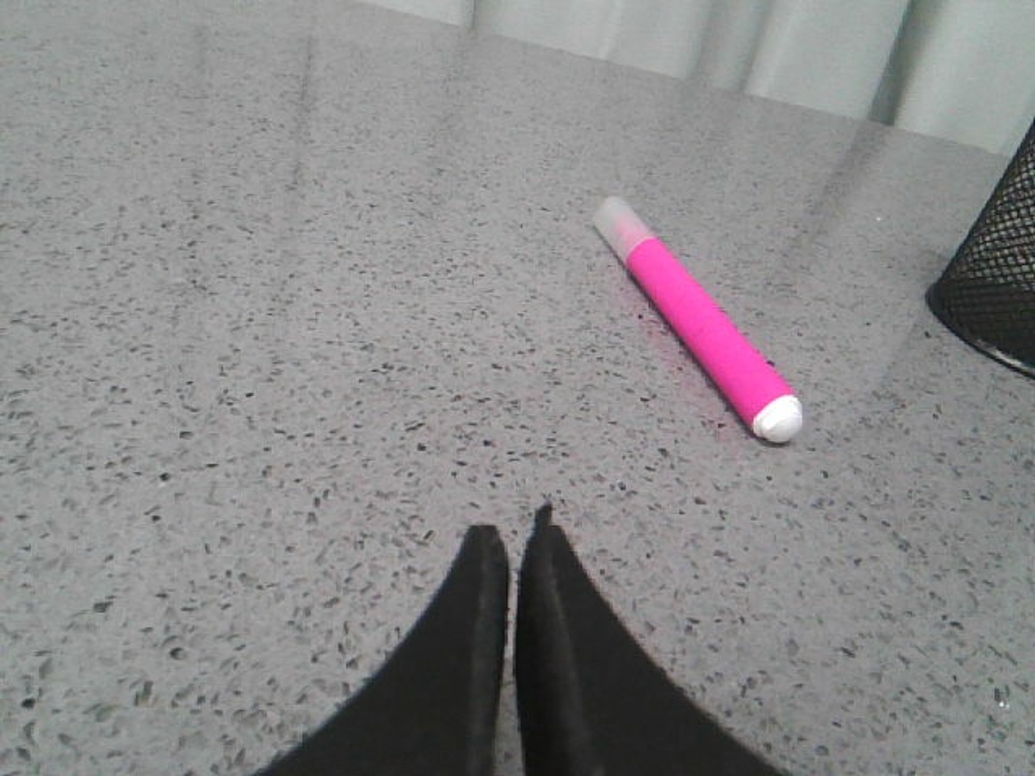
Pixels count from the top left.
Question: In the real world, how wide is the pink pen in centimeters?
Answer: 1.6

Question: Depth to the pink pen, please. [centimeters]
Answer: 26.0

